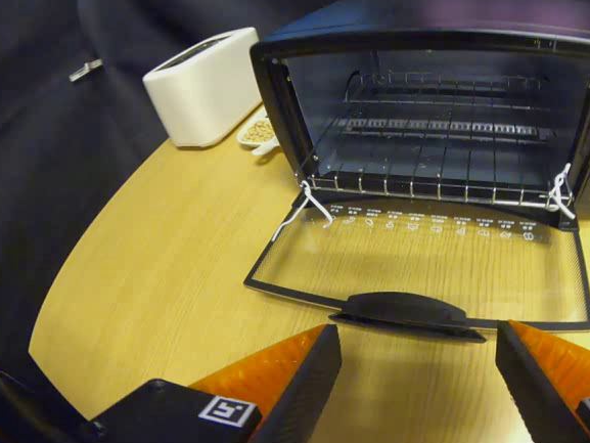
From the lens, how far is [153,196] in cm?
47.2

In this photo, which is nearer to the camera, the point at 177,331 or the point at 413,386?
the point at 413,386

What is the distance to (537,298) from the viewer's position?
202 mm

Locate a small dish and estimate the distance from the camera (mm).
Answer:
(259, 131), 471 mm

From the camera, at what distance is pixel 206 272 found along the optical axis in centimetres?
33.9

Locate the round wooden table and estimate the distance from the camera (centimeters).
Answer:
(166,272), 35.8 centimeters

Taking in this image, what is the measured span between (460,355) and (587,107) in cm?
22.5

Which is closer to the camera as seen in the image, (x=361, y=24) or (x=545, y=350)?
(x=545, y=350)

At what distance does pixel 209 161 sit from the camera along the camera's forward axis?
481mm

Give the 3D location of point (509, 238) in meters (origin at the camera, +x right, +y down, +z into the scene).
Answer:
(0.182, 0.021, 0.246)

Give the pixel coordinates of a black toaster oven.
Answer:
[472, 107]

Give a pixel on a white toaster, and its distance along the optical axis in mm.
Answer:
[203, 86], 436 mm

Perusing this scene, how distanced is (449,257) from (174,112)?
42.8 centimetres

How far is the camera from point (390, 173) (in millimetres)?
278

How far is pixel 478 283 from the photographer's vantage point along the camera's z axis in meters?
0.232

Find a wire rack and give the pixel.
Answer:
(437, 153)

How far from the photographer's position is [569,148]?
184mm

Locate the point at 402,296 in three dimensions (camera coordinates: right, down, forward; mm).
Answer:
(68, 58, 211)

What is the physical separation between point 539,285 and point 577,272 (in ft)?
0.125

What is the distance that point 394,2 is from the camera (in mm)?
237

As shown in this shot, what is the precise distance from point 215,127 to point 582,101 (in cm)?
46.1
